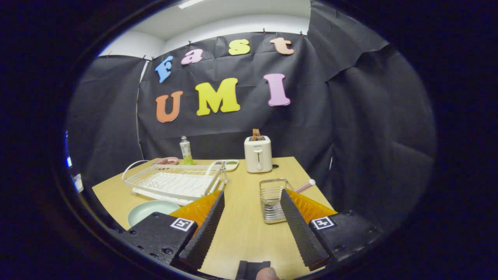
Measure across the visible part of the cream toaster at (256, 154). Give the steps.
Actual span ≈ 12.1 cm
Edges: (244, 155), (271, 153)
Span in the image = √((271 - 244)² + (155 - 153)²) = 27 px
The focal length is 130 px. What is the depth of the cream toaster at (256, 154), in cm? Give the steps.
Depth = focal length × actual span / span in the image = 130 × 12.1 / 27 = 58.3 cm
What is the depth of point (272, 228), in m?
0.205
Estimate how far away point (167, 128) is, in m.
0.876
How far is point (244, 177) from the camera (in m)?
0.520
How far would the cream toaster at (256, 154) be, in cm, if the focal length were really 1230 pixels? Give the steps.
Depth = focal length × actual span / span in the image = 1230 × 12.1 / 27 = 551.2 cm
